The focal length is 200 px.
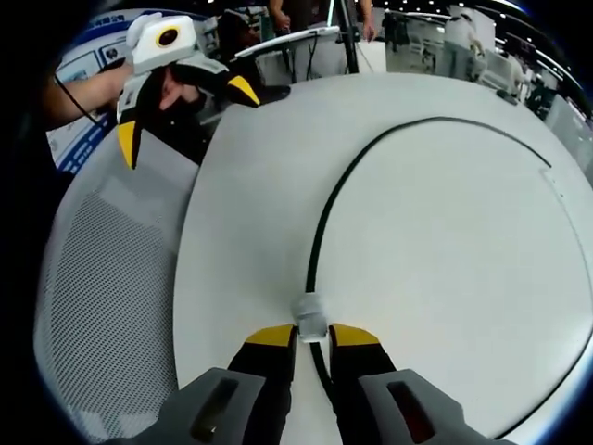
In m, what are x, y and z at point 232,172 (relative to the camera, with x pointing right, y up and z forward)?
(-0.096, 0.075, 0.237)

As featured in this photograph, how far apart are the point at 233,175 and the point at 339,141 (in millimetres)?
142

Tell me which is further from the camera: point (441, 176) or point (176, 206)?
point (176, 206)

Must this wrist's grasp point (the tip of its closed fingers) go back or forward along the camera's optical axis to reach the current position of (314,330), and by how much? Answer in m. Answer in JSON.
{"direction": "back", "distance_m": 0.020}

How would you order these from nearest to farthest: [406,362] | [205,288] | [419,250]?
1. [406,362]
2. [419,250]
3. [205,288]

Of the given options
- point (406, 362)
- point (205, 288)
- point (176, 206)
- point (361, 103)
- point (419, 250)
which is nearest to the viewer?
point (406, 362)

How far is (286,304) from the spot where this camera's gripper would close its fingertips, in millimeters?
22

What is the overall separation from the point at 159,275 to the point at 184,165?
17.4 cm

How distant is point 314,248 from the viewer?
14.8 centimetres

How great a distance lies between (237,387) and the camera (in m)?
0.045

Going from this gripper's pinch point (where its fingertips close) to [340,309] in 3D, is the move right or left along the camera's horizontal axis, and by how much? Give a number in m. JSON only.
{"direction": "right", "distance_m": 0.020}

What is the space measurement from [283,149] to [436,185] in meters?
0.189

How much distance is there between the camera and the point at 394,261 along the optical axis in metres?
0.136

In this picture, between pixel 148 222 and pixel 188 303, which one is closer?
pixel 188 303

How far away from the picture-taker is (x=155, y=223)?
0.653 feet

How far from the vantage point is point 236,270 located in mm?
160

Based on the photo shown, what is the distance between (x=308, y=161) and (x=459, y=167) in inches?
7.21

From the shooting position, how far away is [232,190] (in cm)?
21.7

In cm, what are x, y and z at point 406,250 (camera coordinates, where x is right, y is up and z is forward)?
(7.9, -1.6, 13.8)

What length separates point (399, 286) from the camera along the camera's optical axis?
125 mm

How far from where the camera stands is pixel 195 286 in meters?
0.159

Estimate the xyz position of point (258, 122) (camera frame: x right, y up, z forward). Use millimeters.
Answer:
(-83, 191, 305)

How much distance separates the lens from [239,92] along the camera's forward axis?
166 mm

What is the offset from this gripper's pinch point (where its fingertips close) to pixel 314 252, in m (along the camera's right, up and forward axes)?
(0.003, 0.045, 0.021)

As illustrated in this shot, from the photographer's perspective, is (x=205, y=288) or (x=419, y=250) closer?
(x=419, y=250)

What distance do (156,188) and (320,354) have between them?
10.94 inches

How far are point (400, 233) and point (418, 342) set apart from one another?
0.286 ft
